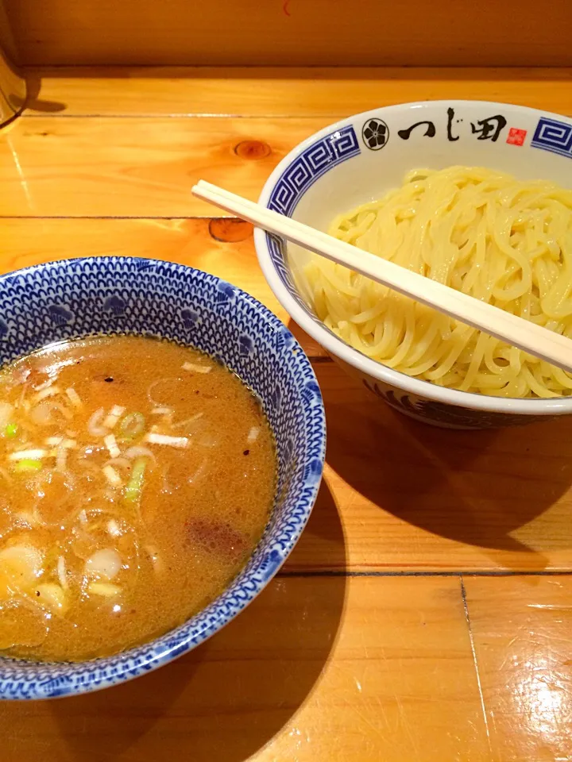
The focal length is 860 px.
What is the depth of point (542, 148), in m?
0.421
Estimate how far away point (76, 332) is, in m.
0.353
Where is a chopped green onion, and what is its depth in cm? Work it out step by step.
Location: (136, 481)
Opposite edges: (130, 502), (142, 458)
Size in the image = √((142 - 130)² + (502 - 458)²) = 46 px
True size ≈ 1.7 cm
Distance from the camera = focal length × true size / size in the image = 860 × 1.7 / 46 = 31.8 cm
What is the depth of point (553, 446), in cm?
37.6
